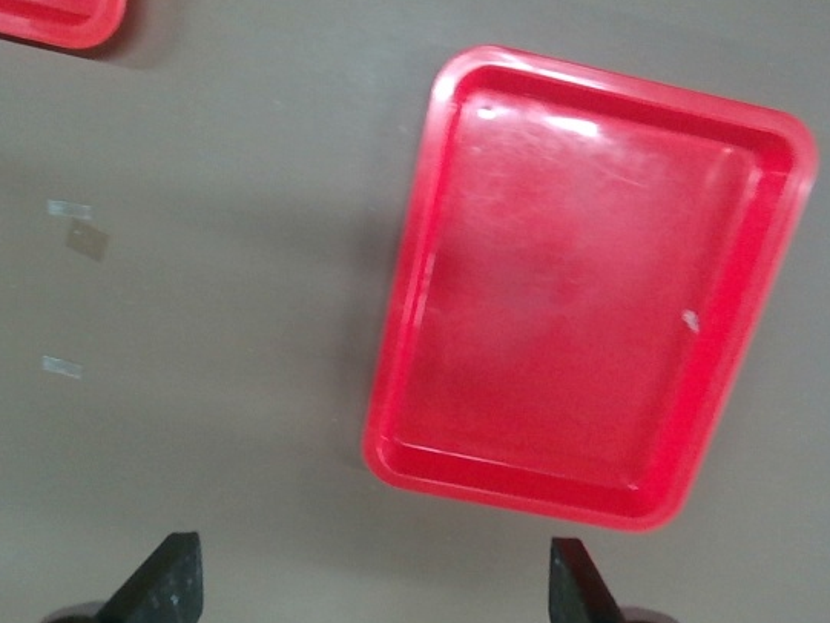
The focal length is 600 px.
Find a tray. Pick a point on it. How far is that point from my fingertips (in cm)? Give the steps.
Where the fingertips would meet: pixel (382, 551), depth: about 16.4 cm
Tray: pixel (586, 287), depth: about 45.6 cm
Forward = object depth - fingertip depth = 45.6 - 16.4 = 29.2 cm
Right of the fingertips: about 13.8 cm
Down from the fingertips: about -9.6 cm
Total distance = sqrt(forward^2 + right^2 + down^2) = sqrt(29.2^2 + 13.8^2 + (-9.6)^2) = 33.7 cm
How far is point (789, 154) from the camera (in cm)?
39.9
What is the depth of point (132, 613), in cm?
11.4
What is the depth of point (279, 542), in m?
0.533
